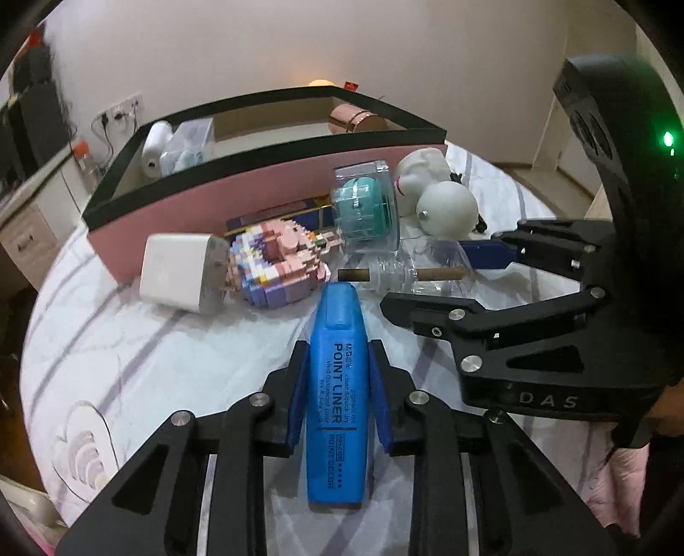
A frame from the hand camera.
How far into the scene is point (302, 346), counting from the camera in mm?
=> Approx. 114mm.
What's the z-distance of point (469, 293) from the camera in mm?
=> Approx. 140mm.
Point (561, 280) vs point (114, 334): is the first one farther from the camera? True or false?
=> True.
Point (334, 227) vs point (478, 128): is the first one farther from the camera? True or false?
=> False.
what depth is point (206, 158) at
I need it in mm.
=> Approx. 155mm.
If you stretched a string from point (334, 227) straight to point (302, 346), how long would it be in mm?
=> Approx. 98mm.
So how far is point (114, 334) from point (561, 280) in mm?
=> Approx. 319mm.
